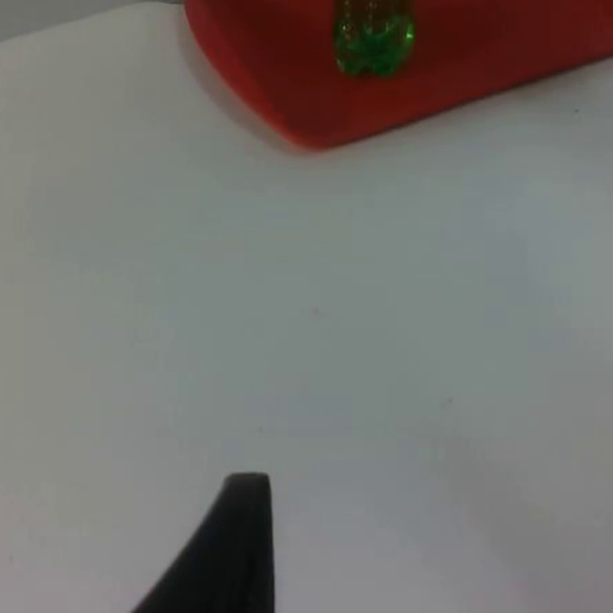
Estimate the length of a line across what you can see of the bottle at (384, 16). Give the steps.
Real size: about 5.7 cm
Endpoints: (335, 16), (412, 16)
Size in pixels = 412 - 335 = 77 px
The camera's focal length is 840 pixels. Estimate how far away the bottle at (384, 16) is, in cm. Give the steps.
Depth = focal length * real size / size in pixels = 840 * 5.7 / 77 = 62.2 cm
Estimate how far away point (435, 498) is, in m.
0.428
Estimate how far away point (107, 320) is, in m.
0.514
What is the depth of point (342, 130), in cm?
60.6
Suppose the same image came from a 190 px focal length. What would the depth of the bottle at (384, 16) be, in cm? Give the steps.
Depth = focal length * real size / size in pixels = 190 * 5.7 / 77 = 14.1 cm
